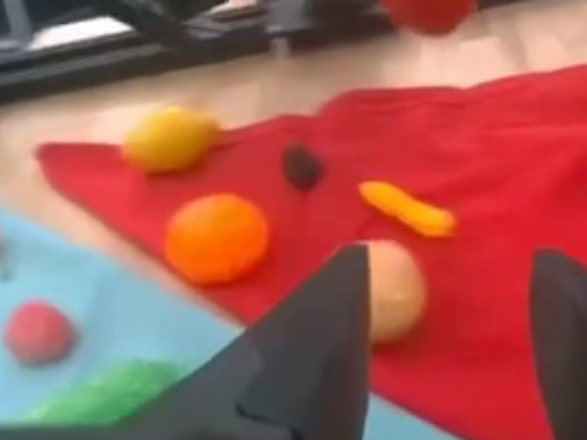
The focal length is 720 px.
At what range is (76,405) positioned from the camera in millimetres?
316

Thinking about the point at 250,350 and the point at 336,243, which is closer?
the point at 250,350

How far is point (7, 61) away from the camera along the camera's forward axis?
699 mm

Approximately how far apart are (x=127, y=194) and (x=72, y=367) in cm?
14.3

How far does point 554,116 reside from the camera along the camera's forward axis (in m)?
0.428

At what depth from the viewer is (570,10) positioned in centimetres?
55.3

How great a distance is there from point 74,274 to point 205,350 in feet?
0.390

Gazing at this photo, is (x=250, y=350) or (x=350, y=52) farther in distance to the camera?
(x=350, y=52)

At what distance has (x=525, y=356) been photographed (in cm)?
29.8

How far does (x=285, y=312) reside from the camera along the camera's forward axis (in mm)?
84

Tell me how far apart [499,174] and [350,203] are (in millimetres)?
87

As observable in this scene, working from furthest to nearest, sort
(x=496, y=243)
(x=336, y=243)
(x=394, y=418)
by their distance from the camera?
(x=336, y=243) > (x=496, y=243) > (x=394, y=418)

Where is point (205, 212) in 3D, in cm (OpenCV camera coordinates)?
(-4.4, -0.5, 38.9)

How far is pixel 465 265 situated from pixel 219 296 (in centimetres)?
12.7

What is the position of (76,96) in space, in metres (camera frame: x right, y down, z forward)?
(-0.188, -0.110, 0.657)

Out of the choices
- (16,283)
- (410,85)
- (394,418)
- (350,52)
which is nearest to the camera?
(394,418)

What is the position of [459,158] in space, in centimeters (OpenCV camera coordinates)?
(9.9, -3.6, 41.9)

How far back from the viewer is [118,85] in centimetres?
65.7

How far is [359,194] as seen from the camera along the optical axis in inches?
16.44

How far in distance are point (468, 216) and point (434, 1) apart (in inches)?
6.07

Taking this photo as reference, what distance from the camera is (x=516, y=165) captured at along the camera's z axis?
0.397 m

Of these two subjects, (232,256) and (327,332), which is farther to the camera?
(232,256)

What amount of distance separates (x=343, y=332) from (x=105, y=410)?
0.259 metres
